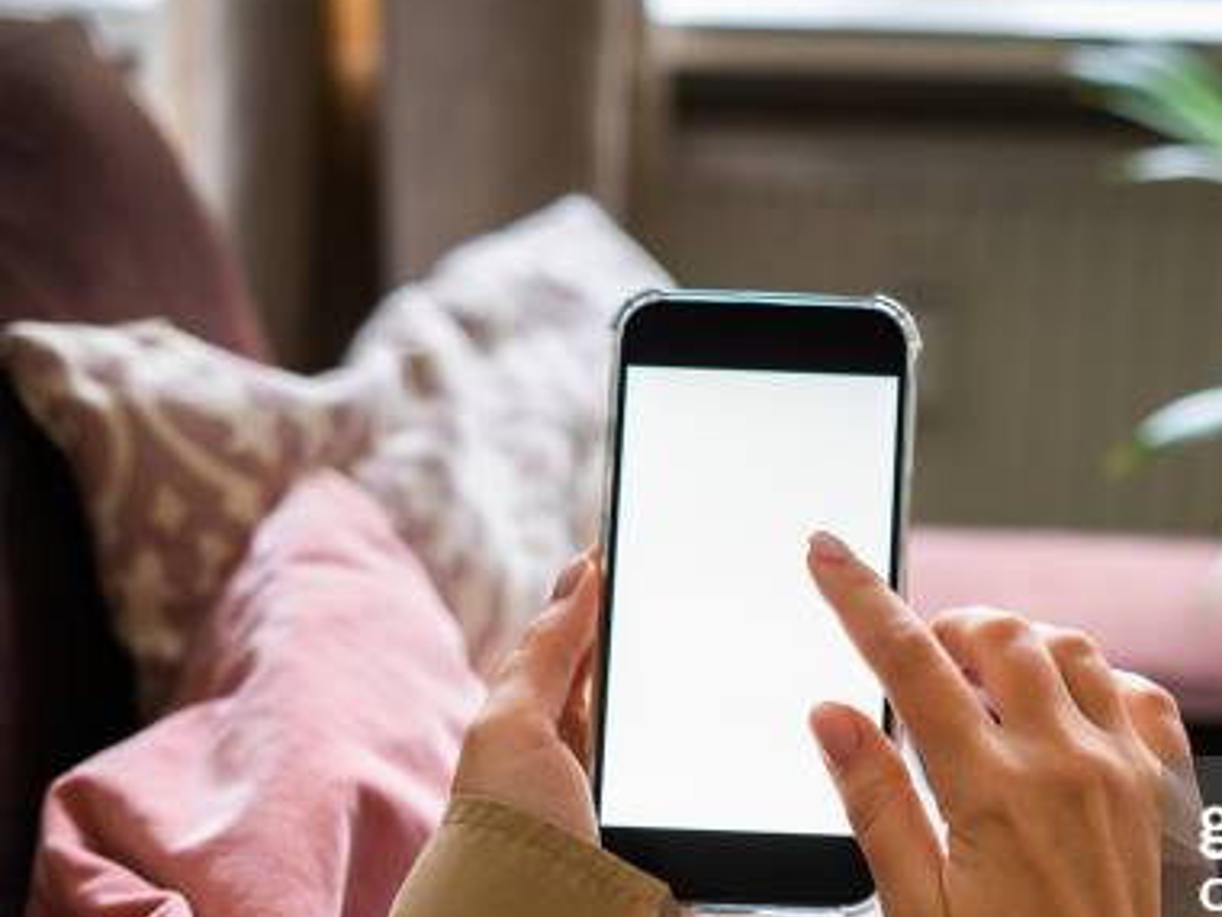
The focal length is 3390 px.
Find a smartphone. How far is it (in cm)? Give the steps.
Location: (744, 587)
Edges: (712, 902), (770, 297)
Size in pixels = √((770 − 712)² + (902 − 297)²) = 608 px
Physical size ≈ 14.0 cm
Distance from the camera = focal length × physical size ÷ size in pixels = 3390 × 14.0 ÷ 608 = 78.1 cm
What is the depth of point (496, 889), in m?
0.697
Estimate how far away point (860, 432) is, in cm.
78.8
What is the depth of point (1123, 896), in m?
0.695
